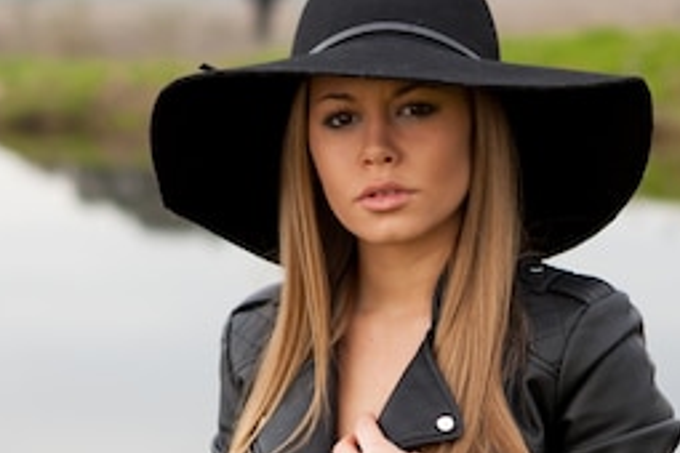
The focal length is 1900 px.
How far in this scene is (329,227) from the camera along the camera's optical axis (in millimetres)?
2229

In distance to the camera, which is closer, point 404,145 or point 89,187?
point 404,145

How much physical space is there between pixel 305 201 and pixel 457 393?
1.08 feet

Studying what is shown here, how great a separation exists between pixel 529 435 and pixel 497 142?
12.7 inches

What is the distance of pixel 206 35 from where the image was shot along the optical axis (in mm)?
37551

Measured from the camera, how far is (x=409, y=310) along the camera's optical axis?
7.07 ft

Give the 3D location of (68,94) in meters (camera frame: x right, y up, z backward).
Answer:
(-4.20, 2.04, -29.52)

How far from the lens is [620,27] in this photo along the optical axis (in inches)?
1234

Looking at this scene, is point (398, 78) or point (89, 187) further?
point (89, 187)

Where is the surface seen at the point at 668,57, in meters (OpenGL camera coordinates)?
(4.67, 2.41, -26.94)

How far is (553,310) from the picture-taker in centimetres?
200

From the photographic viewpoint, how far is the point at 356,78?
6.76ft

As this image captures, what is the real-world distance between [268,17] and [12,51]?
23.8ft

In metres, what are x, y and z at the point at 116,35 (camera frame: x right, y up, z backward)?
(-4.23, 3.60, -36.09)

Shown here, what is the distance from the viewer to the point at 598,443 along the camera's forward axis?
1.96 meters

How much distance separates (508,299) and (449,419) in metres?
0.15

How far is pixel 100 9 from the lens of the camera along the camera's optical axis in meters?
39.0

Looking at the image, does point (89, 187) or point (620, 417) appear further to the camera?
point (89, 187)

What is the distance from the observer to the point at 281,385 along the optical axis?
2.12 metres

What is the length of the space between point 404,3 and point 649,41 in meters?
26.6

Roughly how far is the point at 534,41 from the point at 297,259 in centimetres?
2911
